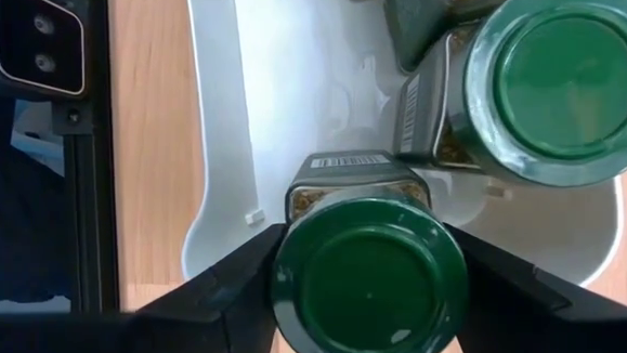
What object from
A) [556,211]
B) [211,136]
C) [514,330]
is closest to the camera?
[514,330]

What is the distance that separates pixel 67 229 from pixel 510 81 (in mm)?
233

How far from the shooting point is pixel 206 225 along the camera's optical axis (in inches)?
5.50

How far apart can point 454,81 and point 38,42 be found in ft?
0.62

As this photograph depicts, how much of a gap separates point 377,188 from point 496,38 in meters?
0.04

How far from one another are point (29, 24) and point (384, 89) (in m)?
0.17

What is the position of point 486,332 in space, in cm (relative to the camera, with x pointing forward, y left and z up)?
(7.4, -3.8, -3.4)

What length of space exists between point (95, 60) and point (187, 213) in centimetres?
9.8

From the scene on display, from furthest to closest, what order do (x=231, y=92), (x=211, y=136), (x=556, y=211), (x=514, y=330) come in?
(x=231, y=92) → (x=211, y=136) → (x=556, y=211) → (x=514, y=330)

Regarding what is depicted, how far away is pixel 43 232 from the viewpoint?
0.684 ft

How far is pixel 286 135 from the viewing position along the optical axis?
0.19 m

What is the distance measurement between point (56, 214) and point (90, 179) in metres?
0.03

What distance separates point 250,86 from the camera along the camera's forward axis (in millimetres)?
191

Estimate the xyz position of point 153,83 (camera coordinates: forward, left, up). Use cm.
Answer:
(19.8, 8.9, 5.2)

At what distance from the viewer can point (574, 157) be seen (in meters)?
0.07

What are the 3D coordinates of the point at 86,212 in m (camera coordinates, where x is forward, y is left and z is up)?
(0.204, 0.131, -0.021)

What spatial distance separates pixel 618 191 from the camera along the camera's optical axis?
0.334 feet

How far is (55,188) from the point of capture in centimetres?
20.6

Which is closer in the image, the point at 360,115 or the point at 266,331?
the point at 266,331

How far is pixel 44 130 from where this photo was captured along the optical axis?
20.4 cm

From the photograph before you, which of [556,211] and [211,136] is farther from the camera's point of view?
[211,136]

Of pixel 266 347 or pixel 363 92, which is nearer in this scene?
pixel 266 347

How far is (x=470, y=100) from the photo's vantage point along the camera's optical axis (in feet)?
0.25
